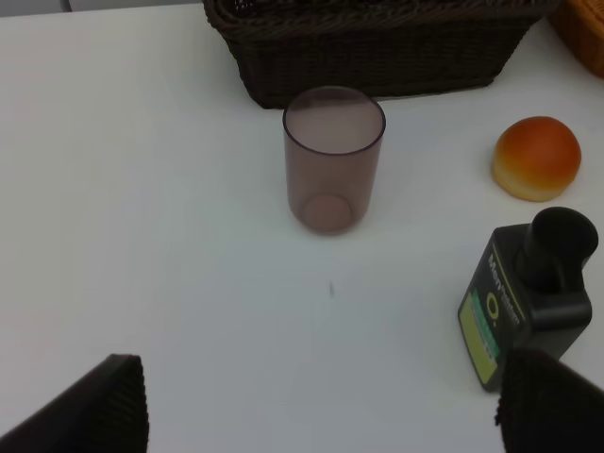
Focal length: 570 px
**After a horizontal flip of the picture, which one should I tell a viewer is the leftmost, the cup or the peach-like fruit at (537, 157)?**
the peach-like fruit

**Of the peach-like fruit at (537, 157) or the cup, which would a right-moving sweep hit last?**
the peach-like fruit

